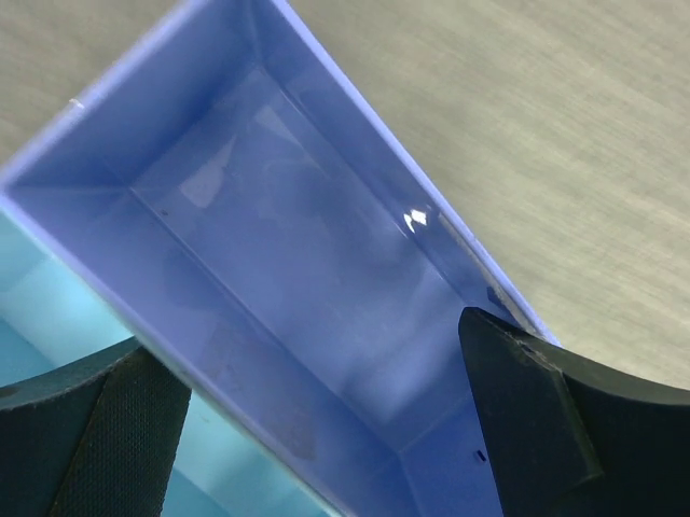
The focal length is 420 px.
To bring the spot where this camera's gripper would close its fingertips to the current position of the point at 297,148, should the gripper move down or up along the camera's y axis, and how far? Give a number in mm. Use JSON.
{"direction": "up", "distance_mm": 60}

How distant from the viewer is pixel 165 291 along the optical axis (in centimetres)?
12.2

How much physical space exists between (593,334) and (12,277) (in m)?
0.245

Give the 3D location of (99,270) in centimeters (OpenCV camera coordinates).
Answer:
(-5.9, 0.2, 10.0)

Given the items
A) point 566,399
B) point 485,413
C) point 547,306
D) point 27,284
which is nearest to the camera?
point 566,399

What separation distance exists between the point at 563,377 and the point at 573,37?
145mm

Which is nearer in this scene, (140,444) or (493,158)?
(140,444)

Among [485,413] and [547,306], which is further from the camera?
[547,306]

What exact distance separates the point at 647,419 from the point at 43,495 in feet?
0.312

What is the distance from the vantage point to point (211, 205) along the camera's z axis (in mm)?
160

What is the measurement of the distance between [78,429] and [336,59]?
0.142m

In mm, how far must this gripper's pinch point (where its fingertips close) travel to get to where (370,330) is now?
32

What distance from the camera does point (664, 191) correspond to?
0.181m

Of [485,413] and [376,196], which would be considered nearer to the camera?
[485,413]

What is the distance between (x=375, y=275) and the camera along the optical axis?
17.2 cm

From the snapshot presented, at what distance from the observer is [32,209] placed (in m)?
0.096

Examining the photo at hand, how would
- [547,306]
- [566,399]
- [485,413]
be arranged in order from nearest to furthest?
[566,399], [485,413], [547,306]

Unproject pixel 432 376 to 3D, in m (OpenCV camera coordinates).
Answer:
(0.037, 0.050, 0.181)

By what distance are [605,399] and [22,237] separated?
191 millimetres

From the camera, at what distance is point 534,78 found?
16.7 centimetres

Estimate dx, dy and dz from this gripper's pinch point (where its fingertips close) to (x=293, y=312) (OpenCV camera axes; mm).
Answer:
(-18, 3, 22)

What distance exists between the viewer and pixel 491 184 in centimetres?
17.4

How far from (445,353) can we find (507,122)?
0.099 m

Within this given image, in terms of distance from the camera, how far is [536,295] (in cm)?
18.6

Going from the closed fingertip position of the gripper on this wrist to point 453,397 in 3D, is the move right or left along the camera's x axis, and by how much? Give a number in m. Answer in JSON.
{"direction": "right", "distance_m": 0.050}

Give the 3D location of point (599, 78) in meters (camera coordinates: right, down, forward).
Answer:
(0.103, -0.074, 0.169)

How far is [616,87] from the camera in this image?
17.1 centimetres
